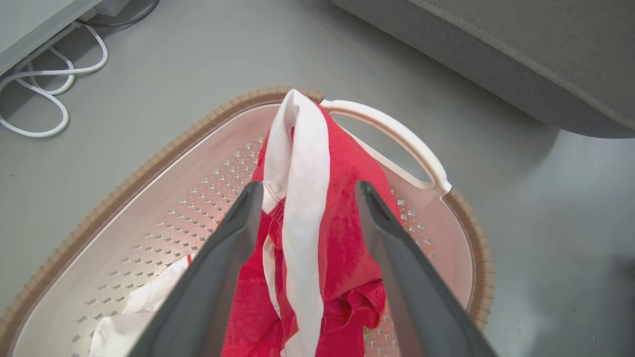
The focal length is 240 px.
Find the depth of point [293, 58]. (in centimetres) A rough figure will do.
41
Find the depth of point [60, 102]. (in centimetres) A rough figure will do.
35
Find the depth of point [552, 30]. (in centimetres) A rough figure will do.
22
